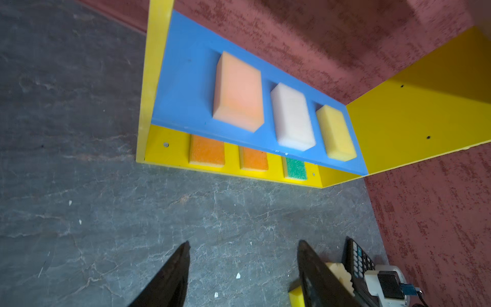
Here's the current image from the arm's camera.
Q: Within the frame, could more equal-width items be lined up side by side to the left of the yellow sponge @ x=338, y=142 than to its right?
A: yes
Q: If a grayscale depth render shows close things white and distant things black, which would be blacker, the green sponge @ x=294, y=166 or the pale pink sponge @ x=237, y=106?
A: the green sponge
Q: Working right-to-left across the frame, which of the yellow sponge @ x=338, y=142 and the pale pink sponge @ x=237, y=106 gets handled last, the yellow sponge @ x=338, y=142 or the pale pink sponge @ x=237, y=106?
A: the pale pink sponge
